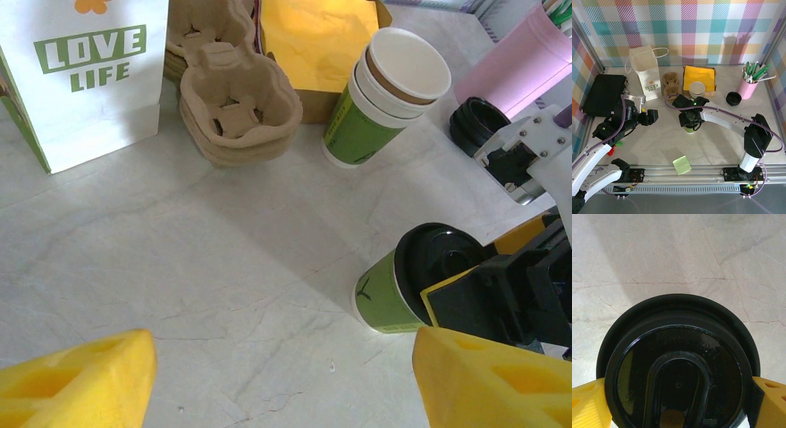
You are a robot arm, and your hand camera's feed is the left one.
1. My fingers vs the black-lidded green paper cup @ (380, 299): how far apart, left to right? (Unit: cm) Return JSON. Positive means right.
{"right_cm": 8.6}
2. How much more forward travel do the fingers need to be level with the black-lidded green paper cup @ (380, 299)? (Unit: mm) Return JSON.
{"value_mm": 174}
